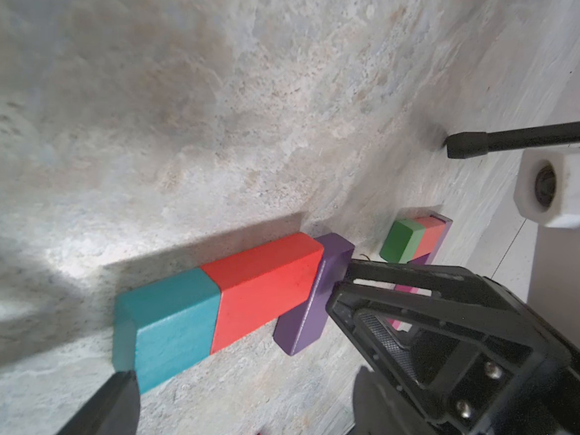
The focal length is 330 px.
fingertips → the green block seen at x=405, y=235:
18.8cm
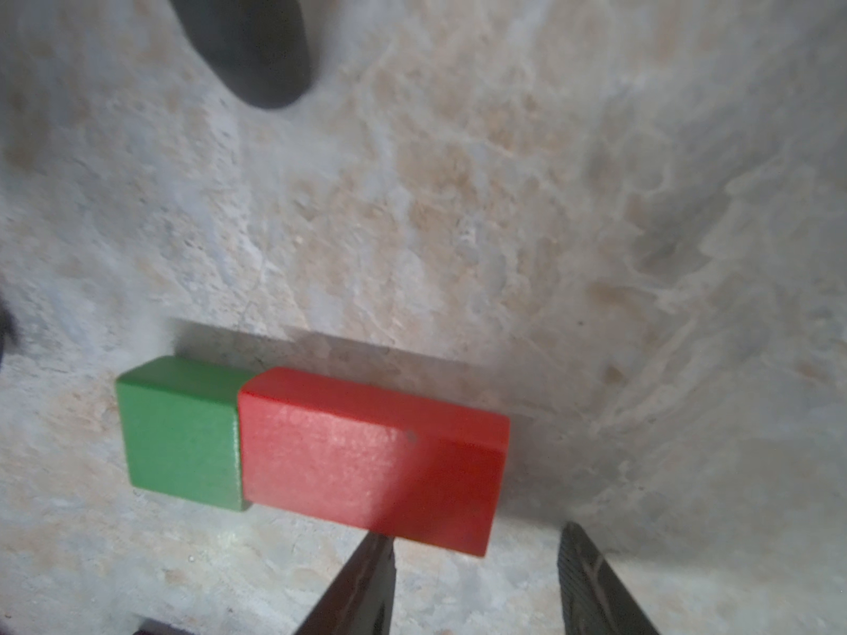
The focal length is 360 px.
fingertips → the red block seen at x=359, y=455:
3.9cm
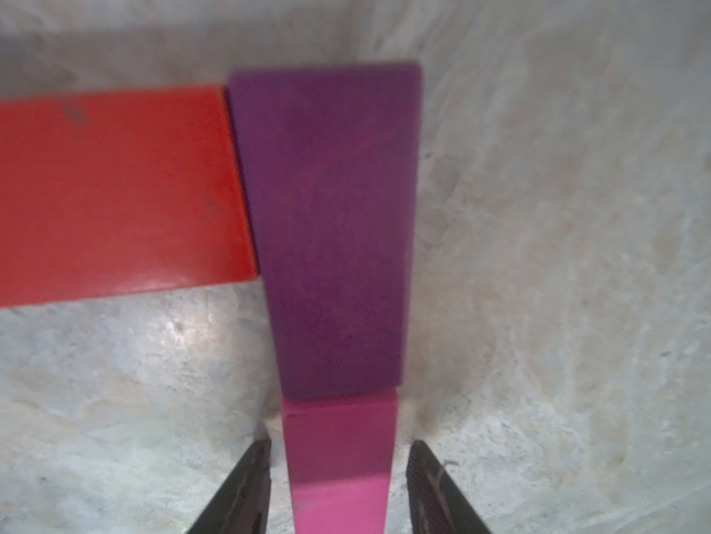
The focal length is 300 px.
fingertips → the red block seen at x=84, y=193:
8.9cm
